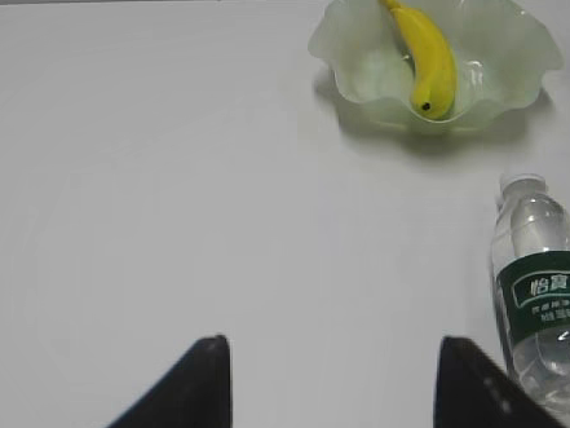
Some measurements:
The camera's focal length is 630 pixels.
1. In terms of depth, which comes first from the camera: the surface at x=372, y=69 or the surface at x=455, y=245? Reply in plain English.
The surface at x=455, y=245, I think.
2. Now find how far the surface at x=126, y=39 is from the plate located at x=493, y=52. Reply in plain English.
That's roughly 14.0 in.
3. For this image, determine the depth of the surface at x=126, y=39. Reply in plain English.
Close to 25.2 in.
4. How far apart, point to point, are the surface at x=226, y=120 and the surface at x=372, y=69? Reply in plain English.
It's about 5.9 in.
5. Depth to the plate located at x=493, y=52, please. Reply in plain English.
Maybe 23.3 in.
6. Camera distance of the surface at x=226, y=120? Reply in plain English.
21.8 in.
